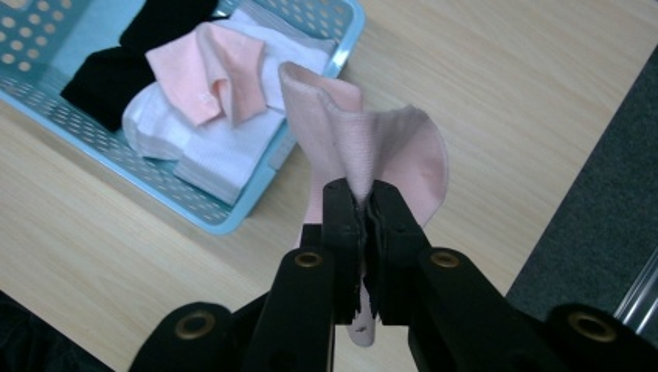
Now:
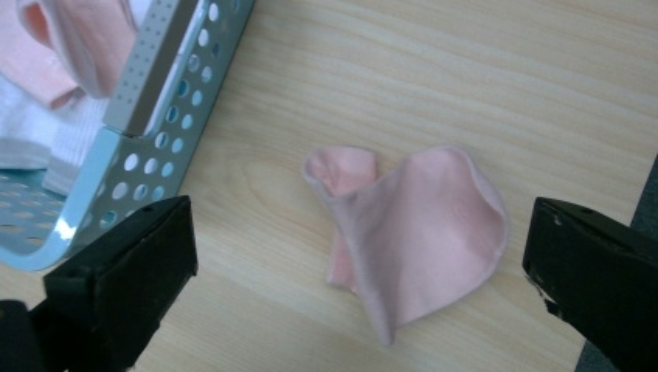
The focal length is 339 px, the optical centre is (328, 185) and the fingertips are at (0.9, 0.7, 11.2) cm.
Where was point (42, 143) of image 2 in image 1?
[176, 144]
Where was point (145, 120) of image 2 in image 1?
[284, 162]
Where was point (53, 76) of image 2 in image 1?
[202, 108]
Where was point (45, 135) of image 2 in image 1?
[178, 139]
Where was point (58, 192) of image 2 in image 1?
[185, 180]
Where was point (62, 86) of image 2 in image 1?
[208, 115]
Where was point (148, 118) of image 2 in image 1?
[286, 162]
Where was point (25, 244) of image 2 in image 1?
[205, 218]
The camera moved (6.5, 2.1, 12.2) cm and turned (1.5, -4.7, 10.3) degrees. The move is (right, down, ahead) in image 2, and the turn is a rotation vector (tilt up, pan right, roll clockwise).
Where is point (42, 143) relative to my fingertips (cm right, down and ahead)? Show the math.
Same point in image 1: (176, 144)
Lens distortion: small
Without the rotation = (176, 144) rotated by (-1.5, 4.7, -10.3) degrees = (205, 179)
Disparity in x = 205 - 42 = 163 px
Pixels from centre = 205 - 328 = -123 px
Depth = (focal length · move right - pixels from centre · move ahead) / disparity = (339 · 6.5 - (-123) · 12.2) / 163 = (2203.5 - (-1500.6)) / 163 = 3704.1 / 163 = 22.7 cm
Right of the camera ≈ -19.4 cm
Down from the camera ≈ -2.9 cm
Offset = (right, down, depth) - fingertips = (-19.4, -2.9, 22.7) - (0.9, 0.7, 11.2) = (-20.3, -3.6, 11.5) cm
Between the fingers? no
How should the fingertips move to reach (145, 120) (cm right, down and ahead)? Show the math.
Same point in image 1: (284, 162)
Lens distortion: small
Without the rotation = (284, 162) rotated by (-1.5, 4.7, -10.3) degrees = (309, 177)
Disparity in x = 309 - 145 = 164 px
Pixels from centre = 309 - 328 = -19 px
Depth = (focal length · move right - pixels from centre · move ahead) / disparity = (339 · 6.5 - (-19) · 12.2) / 164 = (2203.5 - (-231.8)) / 164 = 2435.3 / 164 = 14.8 cm
Right of the camera = (x - centre x) · depth / focal length = (145 - 328) · 14.8 / 339 = -8.0 cm
Down from the camera = (y - centre y) · depth / focal length = (120 - 185) · 14.8 / 339 = -2.8 cm
Offset = (right, down, depth) - fingertips = (-8.0, -2.8, 14.8) - (0.9, 0.7, 11.2) = (-8.9, -3.5, 3.6) cm
Between the fingers? no
